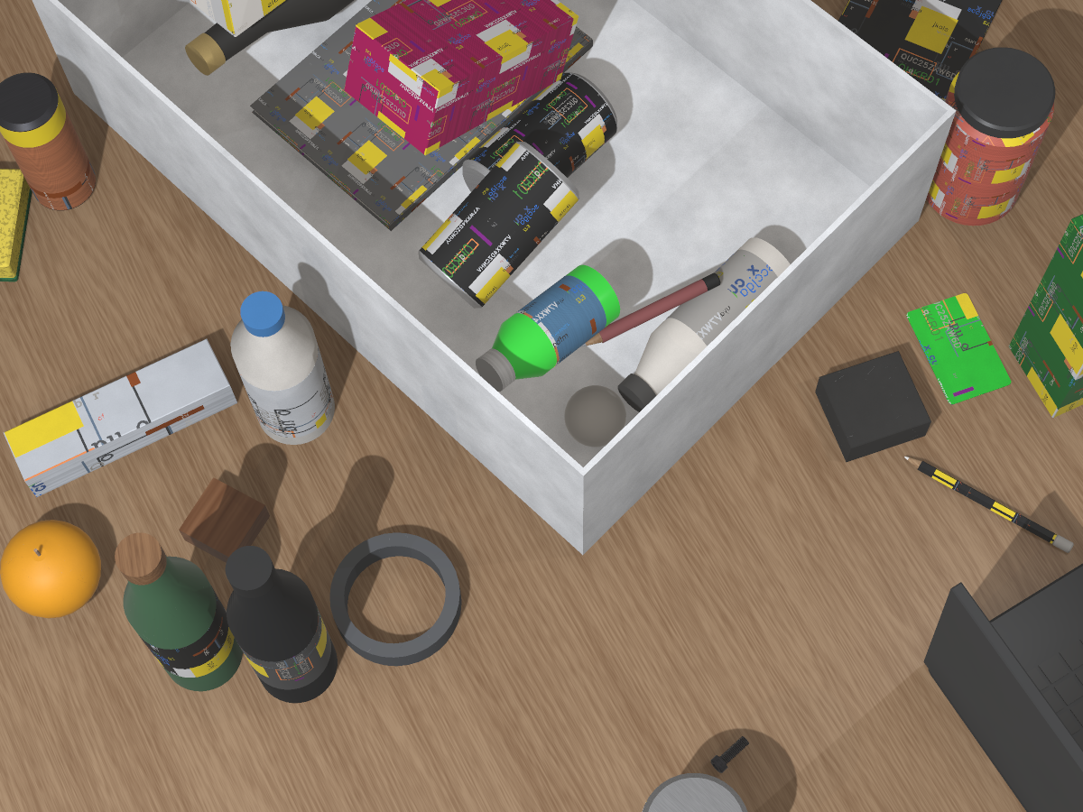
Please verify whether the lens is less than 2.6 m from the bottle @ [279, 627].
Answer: Yes
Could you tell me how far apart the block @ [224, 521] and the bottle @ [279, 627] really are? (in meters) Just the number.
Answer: 0.20
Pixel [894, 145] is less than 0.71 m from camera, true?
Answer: No
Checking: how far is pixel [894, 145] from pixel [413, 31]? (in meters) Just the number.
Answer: 0.39
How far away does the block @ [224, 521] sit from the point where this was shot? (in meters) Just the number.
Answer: 1.45
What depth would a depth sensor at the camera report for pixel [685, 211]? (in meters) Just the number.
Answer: 1.58
